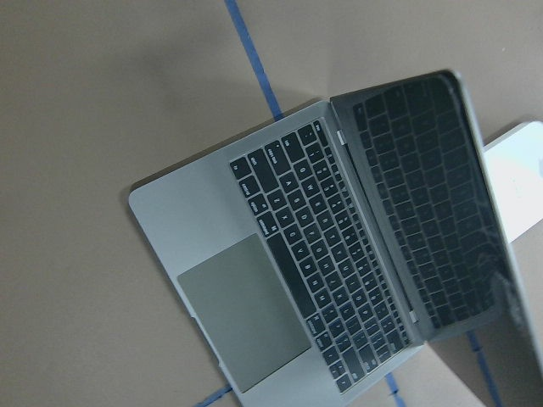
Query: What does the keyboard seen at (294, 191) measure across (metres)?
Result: 0.100 metres
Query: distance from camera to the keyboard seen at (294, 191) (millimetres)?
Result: 390 millimetres
